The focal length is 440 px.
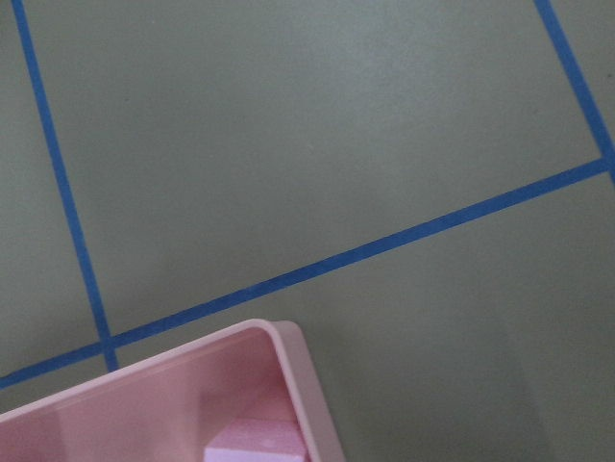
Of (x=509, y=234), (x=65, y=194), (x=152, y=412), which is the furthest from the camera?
(x=65, y=194)

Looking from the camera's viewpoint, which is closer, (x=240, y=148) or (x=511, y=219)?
(x=511, y=219)

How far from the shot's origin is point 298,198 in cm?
34.1

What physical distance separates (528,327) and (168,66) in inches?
13.50

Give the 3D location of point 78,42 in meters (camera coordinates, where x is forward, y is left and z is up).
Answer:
(0.384, 0.199, 0.162)

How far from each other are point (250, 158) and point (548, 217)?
223mm

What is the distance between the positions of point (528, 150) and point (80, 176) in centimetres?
35.4

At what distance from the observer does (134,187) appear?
0.364 meters

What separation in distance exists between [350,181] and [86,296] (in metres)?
0.233

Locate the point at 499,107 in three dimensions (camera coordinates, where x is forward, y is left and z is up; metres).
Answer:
(0.323, -0.140, 0.089)

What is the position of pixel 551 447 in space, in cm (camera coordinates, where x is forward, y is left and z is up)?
(29.9, -16.5, -14.7)

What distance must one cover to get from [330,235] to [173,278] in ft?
0.423

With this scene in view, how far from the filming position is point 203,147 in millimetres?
357

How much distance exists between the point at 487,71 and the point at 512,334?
0.191 meters

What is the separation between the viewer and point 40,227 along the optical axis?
373 mm

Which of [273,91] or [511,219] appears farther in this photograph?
[273,91]

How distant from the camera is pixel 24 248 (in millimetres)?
374

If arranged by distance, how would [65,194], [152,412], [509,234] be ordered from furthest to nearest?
[65,194] → [152,412] → [509,234]

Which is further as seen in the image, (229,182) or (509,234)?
(229,182)

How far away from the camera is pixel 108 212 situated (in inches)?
14.38

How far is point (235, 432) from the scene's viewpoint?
0.299 m

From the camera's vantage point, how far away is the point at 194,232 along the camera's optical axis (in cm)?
35.2

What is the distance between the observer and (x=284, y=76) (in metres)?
0.351
